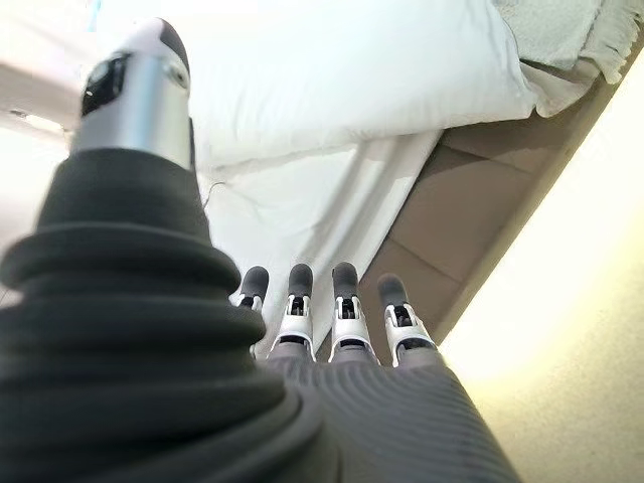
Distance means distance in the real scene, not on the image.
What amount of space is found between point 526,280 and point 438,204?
0.803ft

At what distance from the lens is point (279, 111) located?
2.223ft

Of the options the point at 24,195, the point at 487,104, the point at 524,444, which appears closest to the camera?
the point at 487,104

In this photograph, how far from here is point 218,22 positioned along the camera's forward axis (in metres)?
0.951

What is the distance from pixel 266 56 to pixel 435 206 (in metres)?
0.500

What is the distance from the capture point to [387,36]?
0.516 metres

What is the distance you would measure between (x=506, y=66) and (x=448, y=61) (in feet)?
0.240

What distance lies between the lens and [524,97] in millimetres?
447

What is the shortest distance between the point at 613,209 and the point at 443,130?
0.327m

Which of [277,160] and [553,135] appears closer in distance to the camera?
[553,135]

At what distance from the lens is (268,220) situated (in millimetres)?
754

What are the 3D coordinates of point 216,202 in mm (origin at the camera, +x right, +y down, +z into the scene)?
(-283, -61, 1097)

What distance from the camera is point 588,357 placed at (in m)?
0.547

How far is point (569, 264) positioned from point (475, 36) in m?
0.452

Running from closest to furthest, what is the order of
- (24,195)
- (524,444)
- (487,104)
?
(487,104), (524,444), (24,195)

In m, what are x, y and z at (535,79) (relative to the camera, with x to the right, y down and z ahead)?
(0.345, -0.204, 0.475)

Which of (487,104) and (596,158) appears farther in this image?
(596,158)

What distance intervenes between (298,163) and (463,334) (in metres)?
0.504

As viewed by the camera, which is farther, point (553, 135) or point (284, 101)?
point (284, 101)

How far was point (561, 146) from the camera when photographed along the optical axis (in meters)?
0.503

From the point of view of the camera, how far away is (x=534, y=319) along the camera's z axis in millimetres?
619

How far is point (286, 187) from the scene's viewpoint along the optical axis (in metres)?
0.741

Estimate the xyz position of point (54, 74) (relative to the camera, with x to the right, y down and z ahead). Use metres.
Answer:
(-2.328, -1.384, 3.136)
